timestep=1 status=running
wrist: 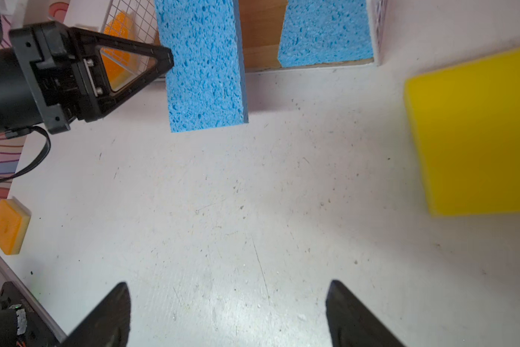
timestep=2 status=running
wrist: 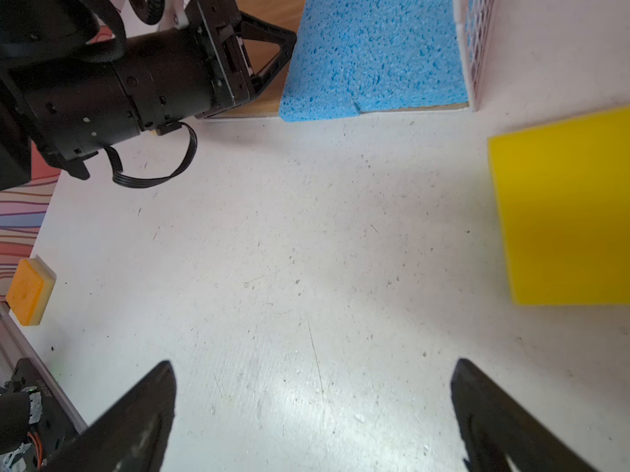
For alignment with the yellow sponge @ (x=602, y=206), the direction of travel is right.
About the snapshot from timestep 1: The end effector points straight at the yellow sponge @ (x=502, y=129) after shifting 15 cm right and 4 cm up.
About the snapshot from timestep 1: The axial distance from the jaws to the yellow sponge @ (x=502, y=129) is 7 cm.
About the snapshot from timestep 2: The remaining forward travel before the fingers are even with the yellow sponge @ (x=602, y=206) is 6 cm.
